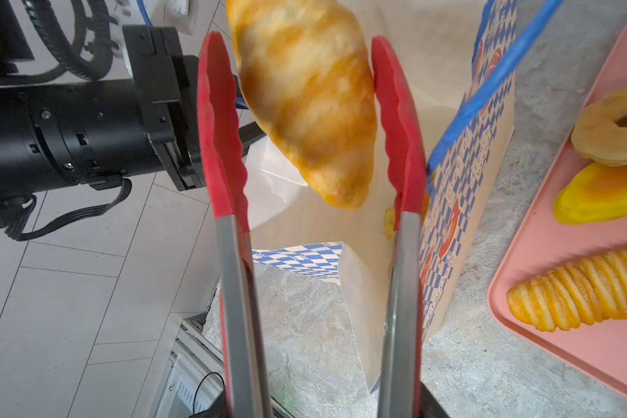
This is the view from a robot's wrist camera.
To put the croissant where the pink tray near (594, 357) is, should it go right or left in the photo?
right

Is the pink tray near (594, 357) farther from or closer to the camera than the croissant? State which.
farther

If the robot picked up the croissant, which way would it have to carry it in the image to reach the pink tray near (594, 357), down or up?
down

